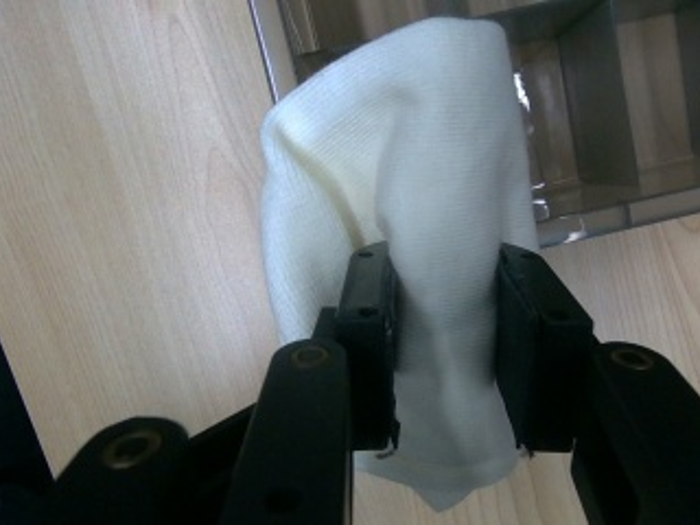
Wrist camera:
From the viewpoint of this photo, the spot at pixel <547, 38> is 211 millimetres away.
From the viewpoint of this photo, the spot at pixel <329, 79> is 97 millimetres away.
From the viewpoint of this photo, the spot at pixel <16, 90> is 228 millimetres away.
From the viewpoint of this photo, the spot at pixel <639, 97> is 217 millimetres away.
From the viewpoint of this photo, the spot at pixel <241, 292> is 238 millimetres away.
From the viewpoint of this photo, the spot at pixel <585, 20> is 188 millimetres away.
